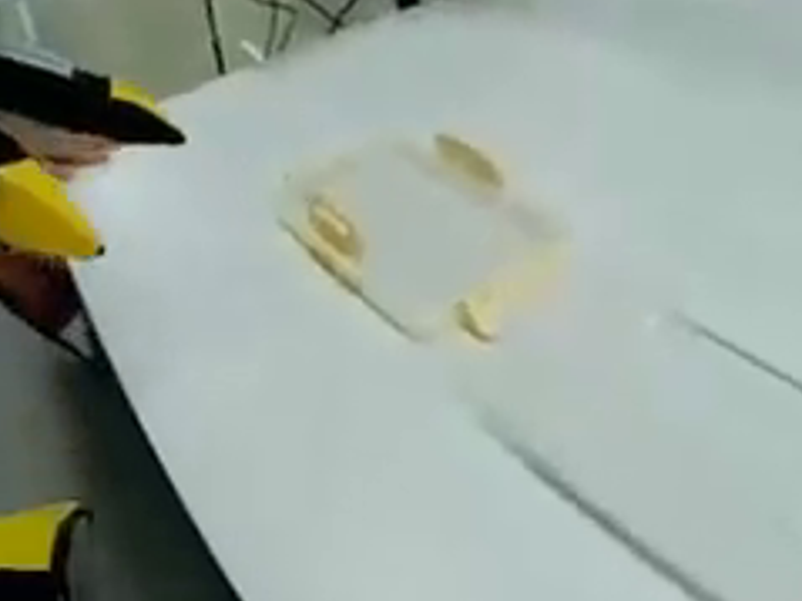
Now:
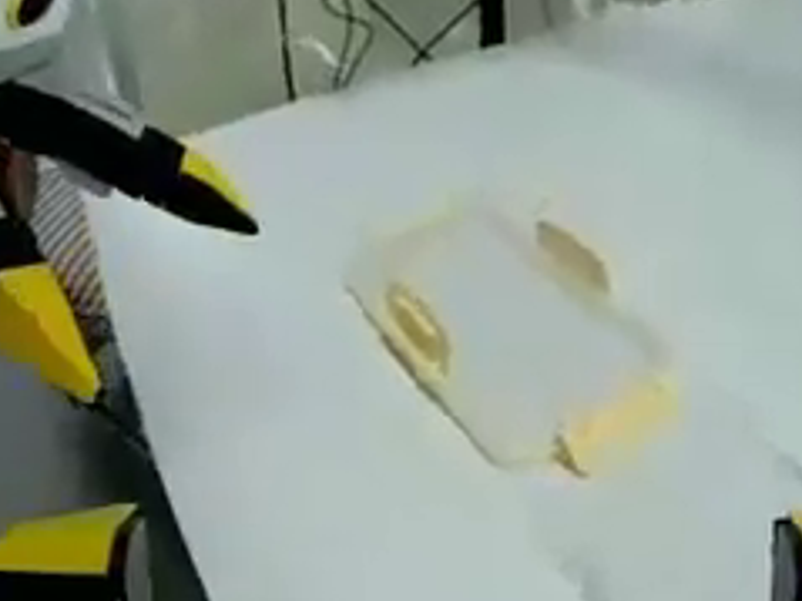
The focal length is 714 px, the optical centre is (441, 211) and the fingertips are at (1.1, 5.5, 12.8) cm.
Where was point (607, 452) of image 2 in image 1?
[507, 317]
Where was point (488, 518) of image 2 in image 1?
[403, 383]
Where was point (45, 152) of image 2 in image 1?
out of view
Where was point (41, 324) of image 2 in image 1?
[41, 197]
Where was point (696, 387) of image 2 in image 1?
[592, 264]
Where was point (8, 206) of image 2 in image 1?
out of view
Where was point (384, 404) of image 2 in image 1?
[310, 304]
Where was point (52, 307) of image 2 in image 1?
[46, 189]
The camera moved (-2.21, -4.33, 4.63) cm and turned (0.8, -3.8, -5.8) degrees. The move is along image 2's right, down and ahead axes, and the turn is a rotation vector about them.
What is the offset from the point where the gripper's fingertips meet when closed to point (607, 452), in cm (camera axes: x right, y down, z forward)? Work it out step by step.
In image 1: (507, 317)
Lens distortion: too large to triangulate
Depth by eye ~ 29.1 cm
Right of the camera ~ 7.2 cm
Down from the camera ~ 10.4 cm
From the fingertips = (right, down, depth) - fingertips = (7.2, 10.4, 29.1) - (1.1, 5.5, 12.8) = (6.1, 4.9, 16.3) cm
Is that point where the fingertips would close? no
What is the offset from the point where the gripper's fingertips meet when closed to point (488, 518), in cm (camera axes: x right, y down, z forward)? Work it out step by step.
In image 1: (403, 383)
Lens distortion: too large to triangulate
Depth by eye ~ 26.8 cm
Right of the camera ~ 1.9 cm
Down from the camera ~ 12.4 cm
From the fingertips = (right, down, depth) - fingertips = (1.9, 12.4, 26.8) - (1.1, 5.5, 12.8) = (0.8, 6.9, 14.0) cm
Is that point where the fingertips would close? no
